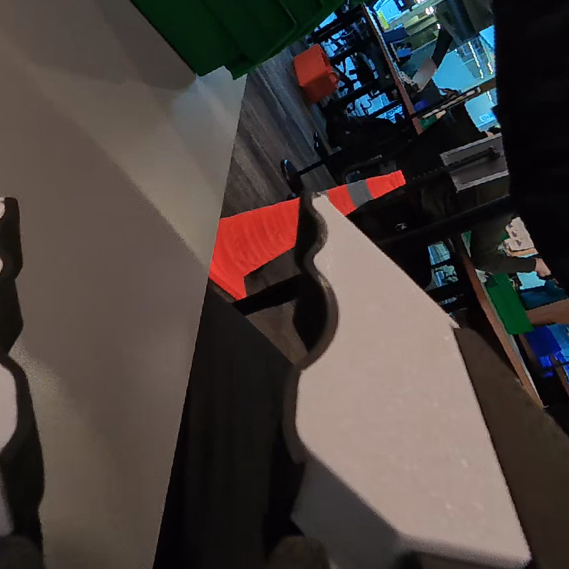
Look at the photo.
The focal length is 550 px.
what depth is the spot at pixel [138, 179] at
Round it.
34 centimetres
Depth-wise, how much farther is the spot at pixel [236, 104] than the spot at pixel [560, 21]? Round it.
14 centimetres
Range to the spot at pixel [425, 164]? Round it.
293 centimetres
